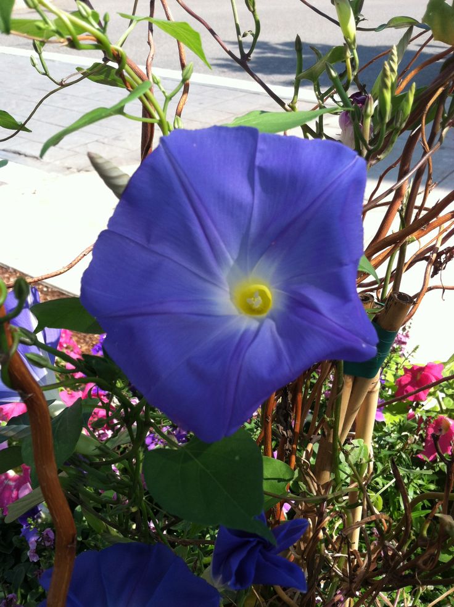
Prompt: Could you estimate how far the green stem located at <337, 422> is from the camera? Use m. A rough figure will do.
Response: 0.45

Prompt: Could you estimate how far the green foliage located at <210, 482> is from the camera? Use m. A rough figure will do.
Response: 0.32

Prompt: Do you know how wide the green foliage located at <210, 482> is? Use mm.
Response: 39

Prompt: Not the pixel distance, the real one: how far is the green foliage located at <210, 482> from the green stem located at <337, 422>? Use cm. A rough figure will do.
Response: 14

